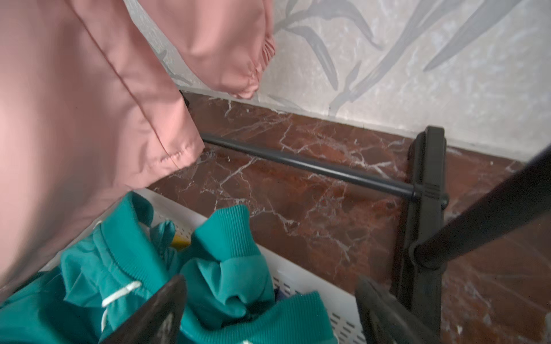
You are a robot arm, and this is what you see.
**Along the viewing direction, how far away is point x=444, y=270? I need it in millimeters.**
192mm

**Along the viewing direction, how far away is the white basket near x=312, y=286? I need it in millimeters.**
148mm

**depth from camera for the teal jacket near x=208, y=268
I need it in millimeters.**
148mm

